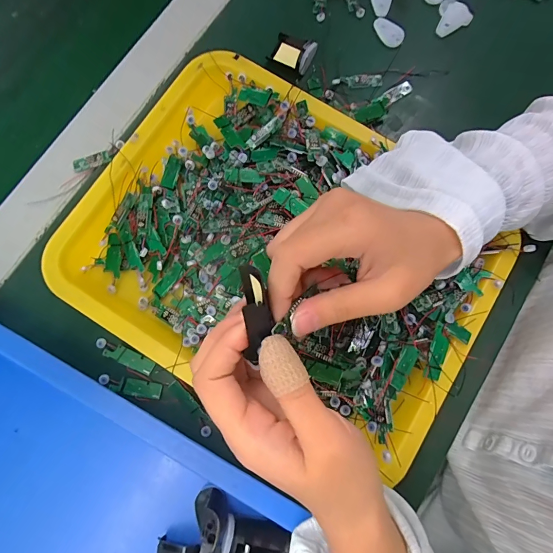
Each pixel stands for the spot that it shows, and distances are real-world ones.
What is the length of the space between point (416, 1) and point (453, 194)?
0.980ft

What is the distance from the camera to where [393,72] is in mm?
354

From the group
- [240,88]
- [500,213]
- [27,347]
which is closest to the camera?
[500,213]

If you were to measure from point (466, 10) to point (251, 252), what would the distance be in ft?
1.127

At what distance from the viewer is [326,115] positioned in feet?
1.024

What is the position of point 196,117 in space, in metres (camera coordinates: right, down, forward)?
(-0.074, -0.147, 0.323)

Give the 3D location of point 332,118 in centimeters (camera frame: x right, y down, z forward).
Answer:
(5.0, -14.0, 31.1)

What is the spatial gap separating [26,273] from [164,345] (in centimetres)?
15.4

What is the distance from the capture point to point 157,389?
29.0 cm

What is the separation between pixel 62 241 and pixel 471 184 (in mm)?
307

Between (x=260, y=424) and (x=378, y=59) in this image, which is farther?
(x=378, y=59)

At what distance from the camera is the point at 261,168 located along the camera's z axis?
0.980 feet

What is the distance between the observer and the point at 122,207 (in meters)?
0.302

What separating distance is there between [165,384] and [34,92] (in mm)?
323

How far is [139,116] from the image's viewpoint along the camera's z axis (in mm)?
336

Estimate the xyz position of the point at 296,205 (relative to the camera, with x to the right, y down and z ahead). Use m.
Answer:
(0.016, -0.056, 0.276)

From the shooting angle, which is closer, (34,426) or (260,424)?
(260,424)

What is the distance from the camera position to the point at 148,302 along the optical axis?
0.297 metres

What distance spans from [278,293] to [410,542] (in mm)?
159

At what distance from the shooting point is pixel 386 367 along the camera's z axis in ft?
0.873

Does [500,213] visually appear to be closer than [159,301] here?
Yes

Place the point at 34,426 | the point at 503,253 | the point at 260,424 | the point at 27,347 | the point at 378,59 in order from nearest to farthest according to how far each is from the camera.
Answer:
the point at 260,424
the point at 27,347
the point at 503,253
the point at 378,59
the point at 34,426

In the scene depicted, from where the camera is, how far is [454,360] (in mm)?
268
